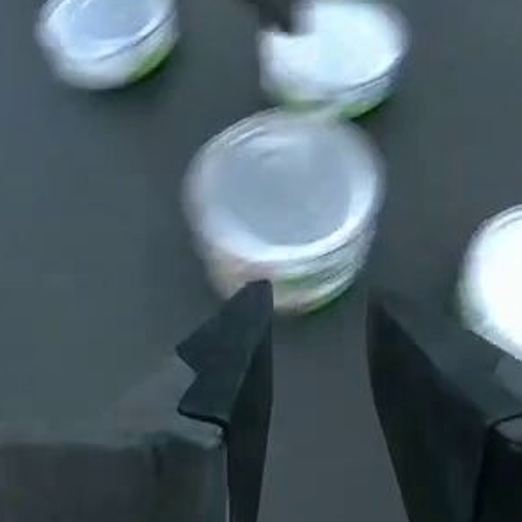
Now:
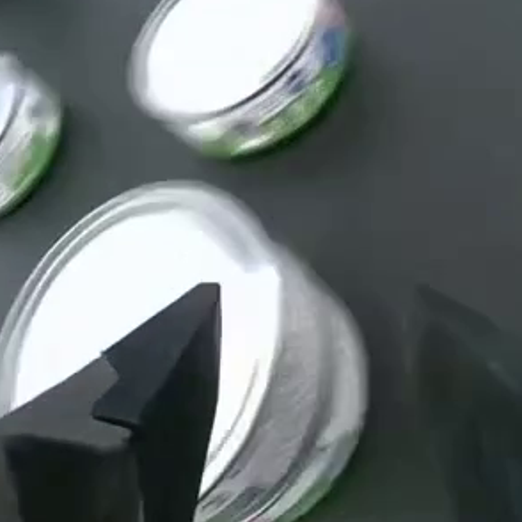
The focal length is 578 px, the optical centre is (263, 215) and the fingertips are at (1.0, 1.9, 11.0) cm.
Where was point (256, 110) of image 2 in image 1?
[339, 98]
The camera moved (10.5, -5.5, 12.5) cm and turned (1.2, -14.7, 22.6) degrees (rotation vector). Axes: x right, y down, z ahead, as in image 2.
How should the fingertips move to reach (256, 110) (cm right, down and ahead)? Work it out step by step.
Match in image 1: (339, 98)
Lens distortion: small
With the camera's turn undone = (339, 98) rotated by (-1.2, 14.7, -22.6) degrees = (441, 53)
Disparity in x = 441 − 256 = 185 px
Pixels from centre = 441 − 263 = 178 px
Depth = (focal length × move right − pixels from centre × move ahead) ÷ disparity = (578 × 10.5 − 178 × 12.5) ÷ 185 = (6069 − 2225) ÷ 185 = 3844 ÷ 185 = 20.8 cm
Right of the camera = (x − centre x) × depth ÷ focal length = (256 − 263) × 20.8 ÷ 578 = -0.3 cm
Down from the camera = (y − centre y) × depth ÷ focal length = (110 − 215) × 20.8 ÷ 578 = -3.8 cm
Offset = (right, down, depth) − fingertips = (-0.3, -3.8, 20.8) − (1.0, 1.9, 11.0) = (-1.3, -5.7, 9.8) cm
Would the fingertips close on that exact spot? no
